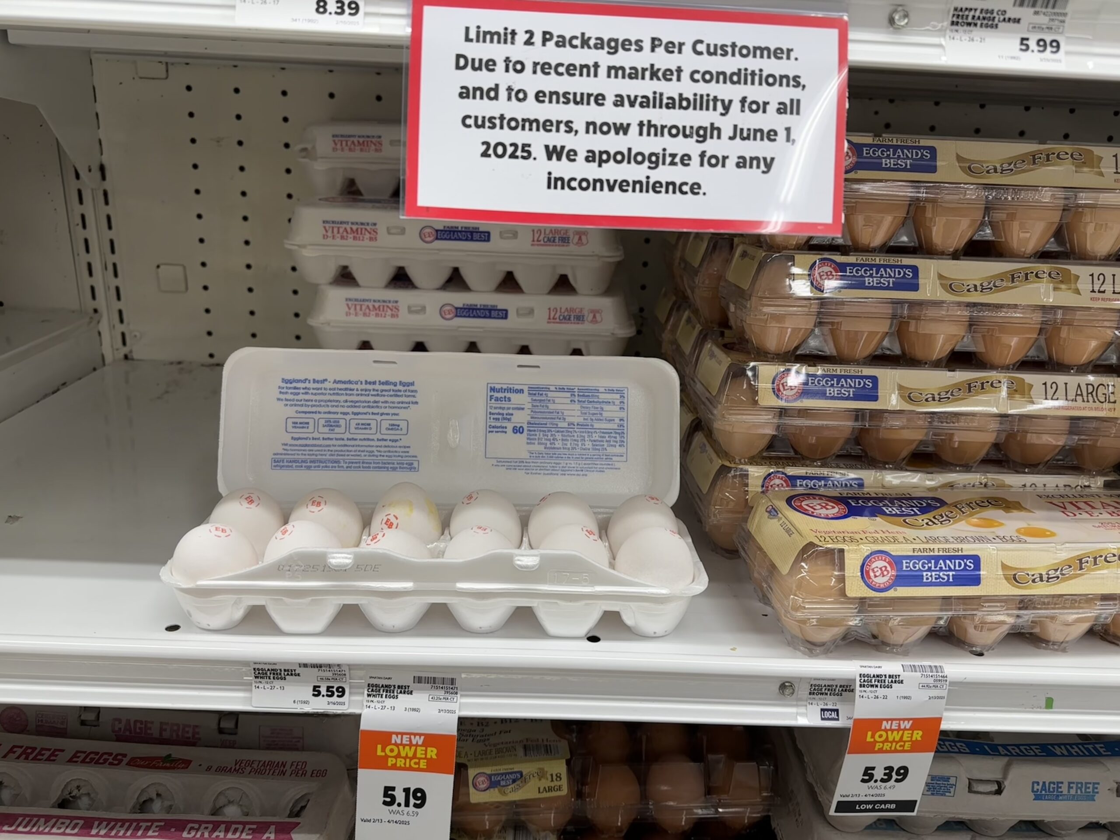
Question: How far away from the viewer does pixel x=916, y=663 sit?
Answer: 67.3 cm

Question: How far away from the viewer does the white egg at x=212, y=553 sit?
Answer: 66.8 cm

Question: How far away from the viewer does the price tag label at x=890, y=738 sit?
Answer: 67.2 cm

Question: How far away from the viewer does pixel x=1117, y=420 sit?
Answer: 76.2 cm

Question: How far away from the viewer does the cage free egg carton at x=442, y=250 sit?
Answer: 84.9 cm

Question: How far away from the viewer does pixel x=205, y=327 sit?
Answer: 106.9 cm

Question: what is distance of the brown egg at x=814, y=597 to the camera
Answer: 66.8 cm

